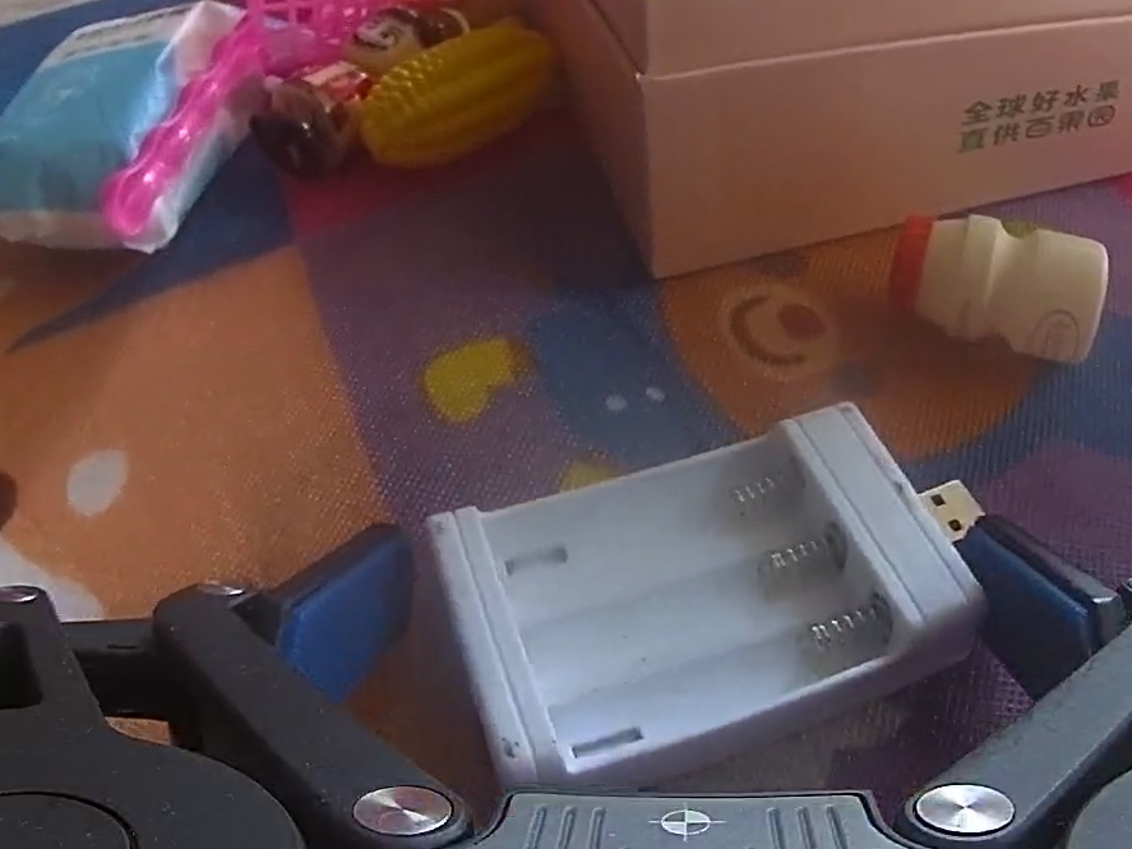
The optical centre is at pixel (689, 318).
pos of the yellow toy corn relative to cam, x right, y down, z forward, in millimetres
=> (-57, -55, 239)
What are the camera-frame x, y, z coordinates of the grey battery charger, in millimetres? The axes are x right, y down, z forward.
=> (4, 42, 131)
What are the coordinates, in millimetres, of the blue tissue pack in a camera-centered frame with axes x right, y down, z forward?
=> (-152, -46, 209)
What is the position of the cream toy bottle expressed in the camera frame? Axes: x right, y down, z forward. Answer in millimetres.
=> (64, -5, 183)
